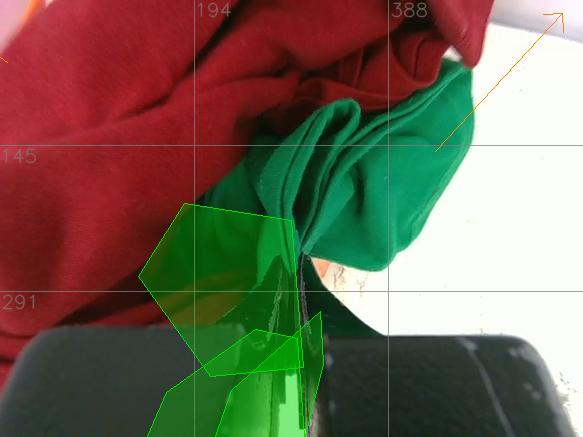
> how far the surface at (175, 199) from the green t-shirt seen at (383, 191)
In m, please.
0.086
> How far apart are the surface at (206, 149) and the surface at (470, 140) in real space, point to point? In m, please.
0.132
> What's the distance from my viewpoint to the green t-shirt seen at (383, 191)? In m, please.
0.153
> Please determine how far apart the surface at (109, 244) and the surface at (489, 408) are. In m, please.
0.099
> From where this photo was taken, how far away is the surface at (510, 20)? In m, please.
0.309
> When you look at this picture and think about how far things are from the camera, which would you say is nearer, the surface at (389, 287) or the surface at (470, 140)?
surface at (470, 140)
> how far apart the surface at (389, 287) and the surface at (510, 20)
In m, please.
0.257
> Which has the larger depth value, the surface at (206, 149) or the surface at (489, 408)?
surface at (206, 149)
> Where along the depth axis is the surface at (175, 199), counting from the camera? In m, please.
0.109
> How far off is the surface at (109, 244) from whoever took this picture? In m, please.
0.101
